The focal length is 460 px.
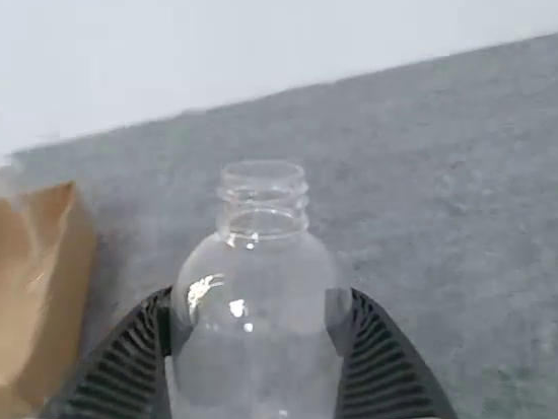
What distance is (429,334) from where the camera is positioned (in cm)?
26.2

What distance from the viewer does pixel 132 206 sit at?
404mm

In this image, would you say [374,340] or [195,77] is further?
[195,77]

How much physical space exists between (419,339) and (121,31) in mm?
405

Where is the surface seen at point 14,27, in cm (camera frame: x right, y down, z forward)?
(-26.3, -18.1, 45.4)

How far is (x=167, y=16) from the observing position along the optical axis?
0.458m

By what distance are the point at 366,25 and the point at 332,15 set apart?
0.130 feet

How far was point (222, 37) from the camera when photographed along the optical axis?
477mm

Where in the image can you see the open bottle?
(256, 274)

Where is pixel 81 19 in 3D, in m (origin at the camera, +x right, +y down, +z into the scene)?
(-0.196, -0.189, 0.454)

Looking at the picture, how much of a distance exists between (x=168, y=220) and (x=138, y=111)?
0.206 m

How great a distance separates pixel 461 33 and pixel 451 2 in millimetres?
39

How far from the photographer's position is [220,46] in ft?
1.590

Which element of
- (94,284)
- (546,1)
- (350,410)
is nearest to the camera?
(350,410)

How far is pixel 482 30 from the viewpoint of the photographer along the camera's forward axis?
49.6 cm

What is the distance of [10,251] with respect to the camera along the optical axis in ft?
1.273

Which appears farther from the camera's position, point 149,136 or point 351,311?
point 149,136

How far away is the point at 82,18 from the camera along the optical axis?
17.87 inches
